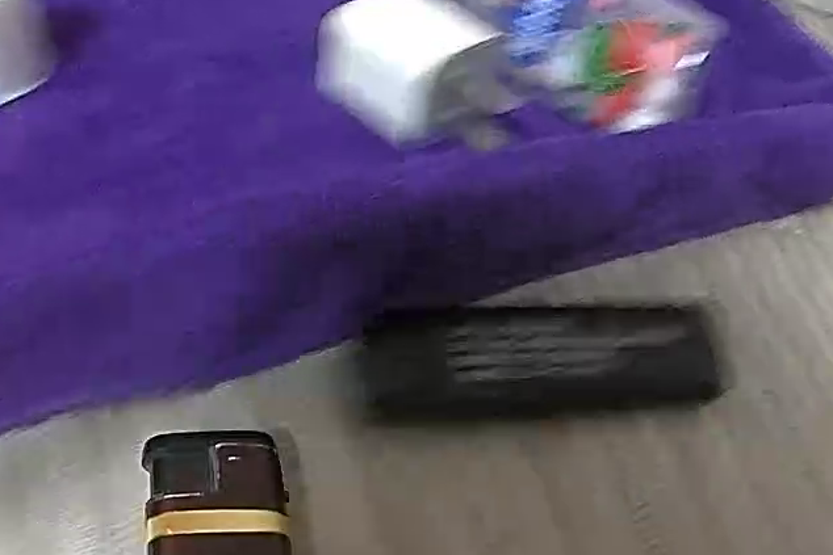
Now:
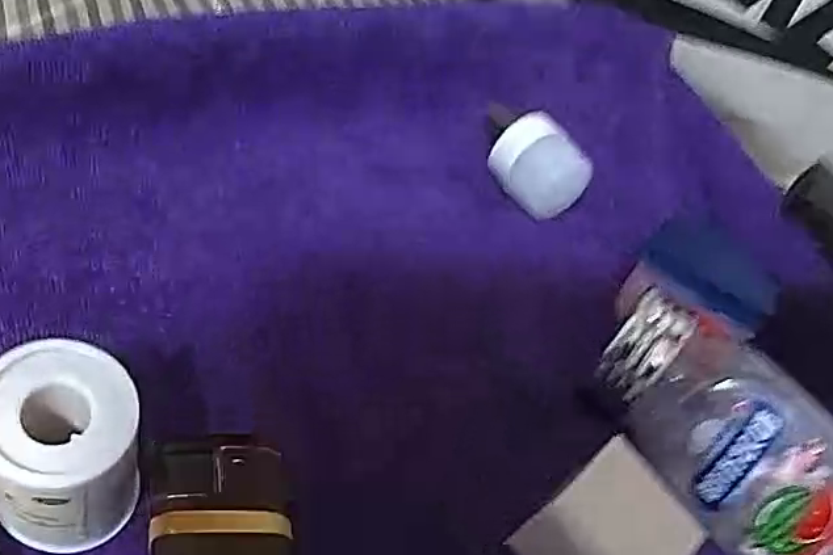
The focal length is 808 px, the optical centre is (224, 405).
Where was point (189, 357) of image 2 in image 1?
[97, 13]
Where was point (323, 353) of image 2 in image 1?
[200, 4]
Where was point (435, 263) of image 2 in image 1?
out of view
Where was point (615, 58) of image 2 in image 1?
out of view
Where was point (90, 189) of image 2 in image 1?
out of view
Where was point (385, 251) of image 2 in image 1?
out of view
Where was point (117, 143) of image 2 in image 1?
out of view
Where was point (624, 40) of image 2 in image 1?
out of view
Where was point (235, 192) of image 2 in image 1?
out of view
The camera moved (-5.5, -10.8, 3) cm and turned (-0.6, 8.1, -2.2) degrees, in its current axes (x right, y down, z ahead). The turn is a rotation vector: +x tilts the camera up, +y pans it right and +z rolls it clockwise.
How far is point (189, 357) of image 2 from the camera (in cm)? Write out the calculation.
Same point in image 1: (97, 13)
Lens distortion: too large to triangulate
Depth by eye ≈ 17.6 cm
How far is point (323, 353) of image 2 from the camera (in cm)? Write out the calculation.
Same point in image 1: (200, 4)
Lens distortion: too large to triangulate
Depth by eye ≈ 18.1 cm
